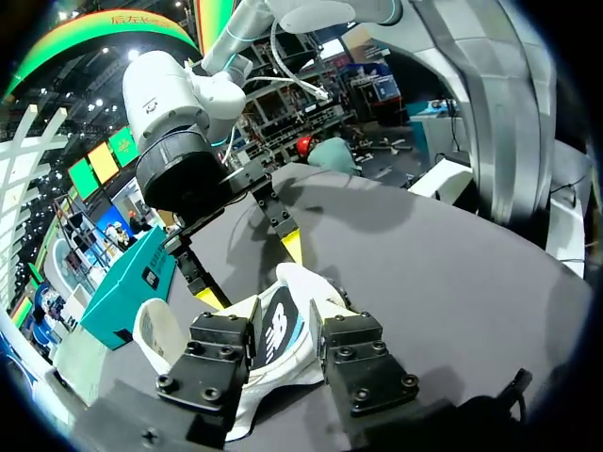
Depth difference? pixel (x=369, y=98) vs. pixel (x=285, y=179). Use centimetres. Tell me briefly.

The depth of pixel (x=369, y=98) exceeds that of pixel (x=285, y=179) by 325 centimeters.

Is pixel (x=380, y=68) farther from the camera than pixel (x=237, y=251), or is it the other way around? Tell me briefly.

Between pixel (x=380, y=68) and pixel (x=237, y=251), the more distant from the lens is pixel (x=380, y=68).

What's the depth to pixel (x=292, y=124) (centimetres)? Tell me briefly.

The range from the camera to pixel (x=292, y=124) is 226 centimeters.

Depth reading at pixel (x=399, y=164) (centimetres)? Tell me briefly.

The distance from the camera to pixel (x=399, y=164) is 201 centimeters.

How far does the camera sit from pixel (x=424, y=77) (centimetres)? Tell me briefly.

The depth of pixel (x=424, y=77) is 65 centimeters.

